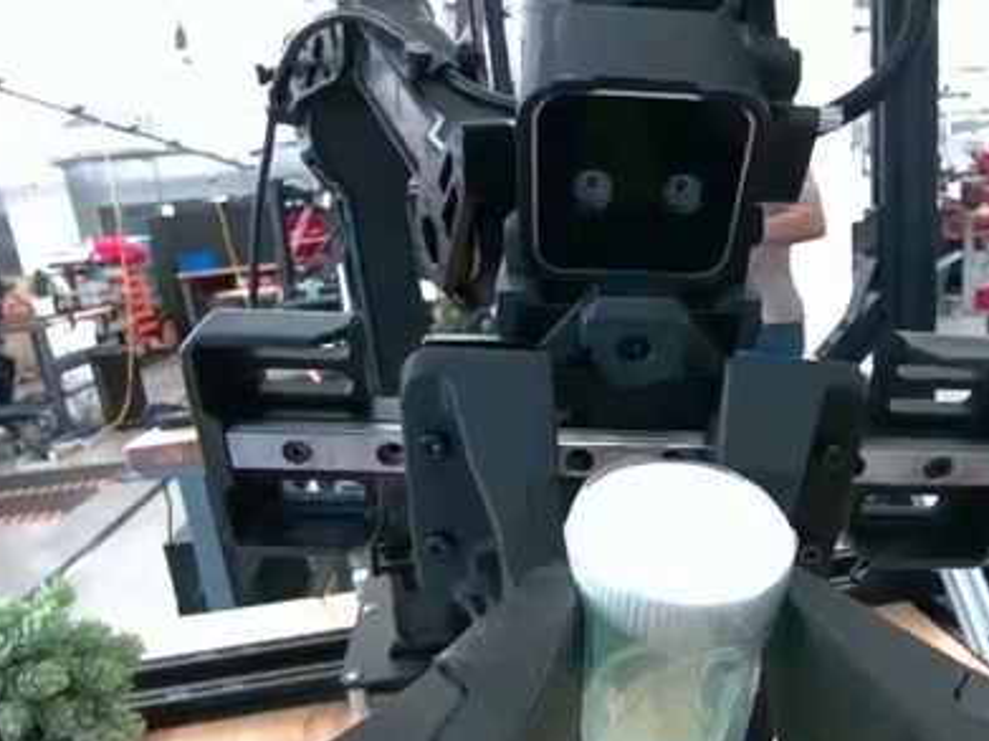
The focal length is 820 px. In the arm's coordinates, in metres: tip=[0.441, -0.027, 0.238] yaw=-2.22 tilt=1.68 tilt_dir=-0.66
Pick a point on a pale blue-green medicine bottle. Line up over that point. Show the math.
Pale blue-green medicine bottle: at (684, 542)
Where the gripper would land: (688, 604)
Offset right in the image: about 0.000 m
Offset up in the image: about -0.010 m (measured parallel to the ground, though from here the point appears above the landing spot)
Image right, in the arm's axes = (cos(yaw), sin(yaw)) = (cos(-2.22), sin(-2.22)) = (-0.605, -0.797)
Image up, in the arm's axes = (-sin(yaw), cos(yaw)) = (0.797, -0.605)
Move = offset right * image right + offset up * image up = 0.000 * (-0.605, -0.797) + (-0.010) * (0.797, -0.605) = (-0.008, 0.006) m
Goal = tip + move = (0.441, -0.027) + (-0.008, 0.006) = (0.433, -0.021) m
Distance to move = sqrt((-0.008)^2 + 0.006^2) = 0.010 m
Lined up already (within 0.02 m)? 0.010 < 0.02, so yes
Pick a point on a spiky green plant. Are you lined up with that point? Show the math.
Spiky green plant: at (59, 661)
Where the gripper would land: (688, 604)
Offset right in the image: about -0.316 m
Offset up in the image: about 0.285 m (measured parallel to the ground, though from here the point appears below the landing spot)
Image right, in the arm's axes = (cos(yaw), sin(yaw)) = (cos(-2.22), sin(-2.22)) = (-0.605, -0.797)
Image up, in the arm's axes = (-sin(yaw), cos(yaw)) = (0.797, -0.605)
Move = offset right * image right + offset up * image up = -0.316 * (-0.605, -0.797) + 0.285 * (0.797, -0.605) = (0.418, 0.079) m
Goal = tip + move = (0.441, -0.027) + (0.418, 0.079) = (0.859, 0.052) m
Distance to move = sqrt(0.418^2 + 0.079^2) = 0.425 m
Lined up (within 0.02 m)? 0.425 >= 0.02, so no
